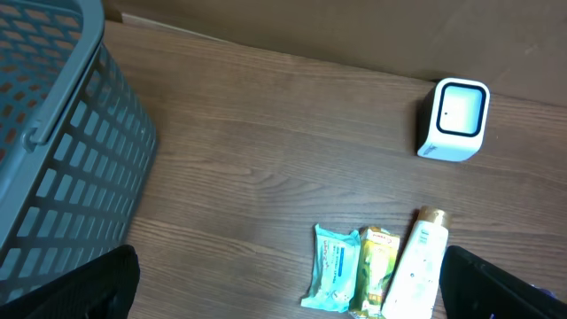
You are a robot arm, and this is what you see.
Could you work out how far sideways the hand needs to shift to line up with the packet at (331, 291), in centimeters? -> Right: 7.1 cm
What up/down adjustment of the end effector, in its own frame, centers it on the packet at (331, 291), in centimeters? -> Down: 29.3 cm
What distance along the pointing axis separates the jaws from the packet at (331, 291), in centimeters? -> Approx. 23.0 cm
